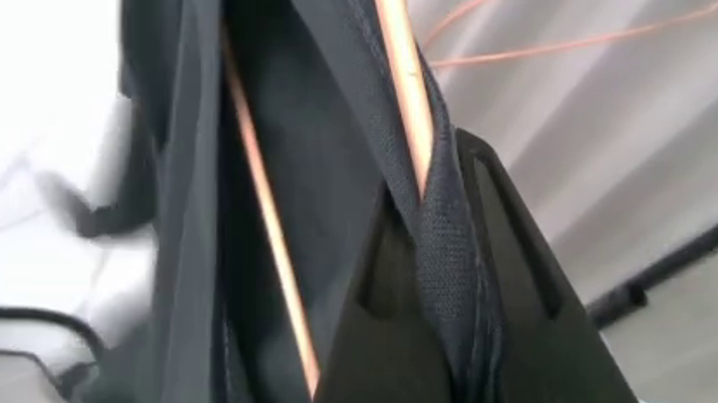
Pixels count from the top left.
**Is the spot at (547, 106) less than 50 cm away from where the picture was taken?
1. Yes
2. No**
2

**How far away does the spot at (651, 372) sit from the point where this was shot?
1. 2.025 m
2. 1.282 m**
2

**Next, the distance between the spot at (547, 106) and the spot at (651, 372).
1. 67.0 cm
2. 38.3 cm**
1

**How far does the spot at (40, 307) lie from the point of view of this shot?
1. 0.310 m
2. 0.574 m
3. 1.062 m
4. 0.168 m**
3

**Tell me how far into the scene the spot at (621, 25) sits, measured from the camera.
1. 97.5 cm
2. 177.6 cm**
1

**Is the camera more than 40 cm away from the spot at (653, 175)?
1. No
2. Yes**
2

